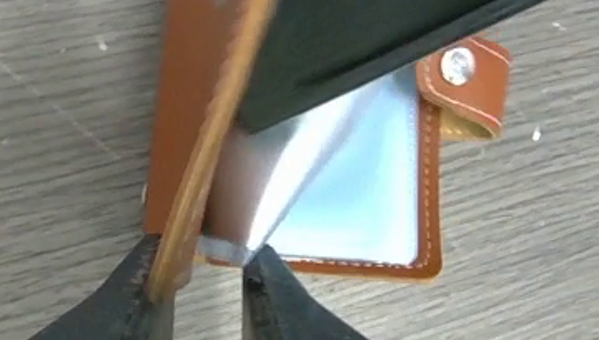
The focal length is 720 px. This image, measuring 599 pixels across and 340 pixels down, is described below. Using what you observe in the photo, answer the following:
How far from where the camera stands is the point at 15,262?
0.164 meters

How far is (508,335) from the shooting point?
0.703ft

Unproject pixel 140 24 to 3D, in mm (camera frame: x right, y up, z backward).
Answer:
(-40, 36, -176)

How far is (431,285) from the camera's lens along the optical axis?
0.205 metres

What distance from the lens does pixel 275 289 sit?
0.112 m

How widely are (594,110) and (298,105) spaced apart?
131mm

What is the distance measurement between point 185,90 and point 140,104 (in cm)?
4.5

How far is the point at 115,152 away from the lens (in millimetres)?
173

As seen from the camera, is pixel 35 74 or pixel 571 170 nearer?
pixel 35 74

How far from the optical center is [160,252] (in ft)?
0.396

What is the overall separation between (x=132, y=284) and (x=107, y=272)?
0.063 m

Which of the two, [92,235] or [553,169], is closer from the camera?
[92,235]

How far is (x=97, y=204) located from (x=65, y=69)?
0.110 ft

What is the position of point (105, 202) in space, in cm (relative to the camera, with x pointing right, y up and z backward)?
(-4.8, -0.8, -17.2)

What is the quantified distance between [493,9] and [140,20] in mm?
91

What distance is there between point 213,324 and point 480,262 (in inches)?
3.11

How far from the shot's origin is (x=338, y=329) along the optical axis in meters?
0.097

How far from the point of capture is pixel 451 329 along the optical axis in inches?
8.16

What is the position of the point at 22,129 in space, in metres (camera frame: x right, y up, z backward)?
(-0.066, 0.010, -0.165)

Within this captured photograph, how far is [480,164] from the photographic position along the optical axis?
0.692 feet
